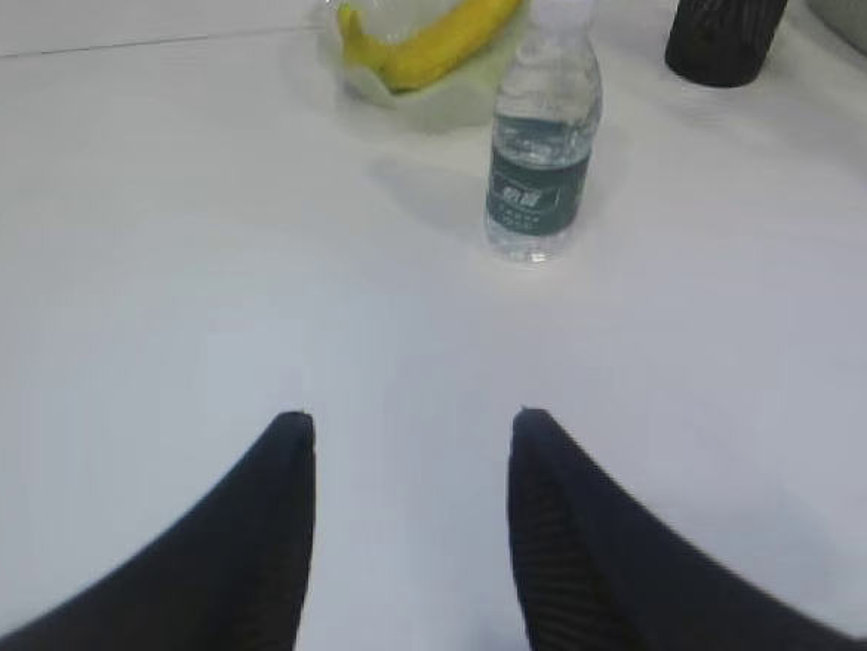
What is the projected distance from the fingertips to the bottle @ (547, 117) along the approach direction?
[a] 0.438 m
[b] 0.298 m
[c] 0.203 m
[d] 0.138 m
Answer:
[b] 0.298 m
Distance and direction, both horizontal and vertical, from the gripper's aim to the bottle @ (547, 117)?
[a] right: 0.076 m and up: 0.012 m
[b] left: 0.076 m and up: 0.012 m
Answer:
[a] right: 0.076 m and up: 0.012 m
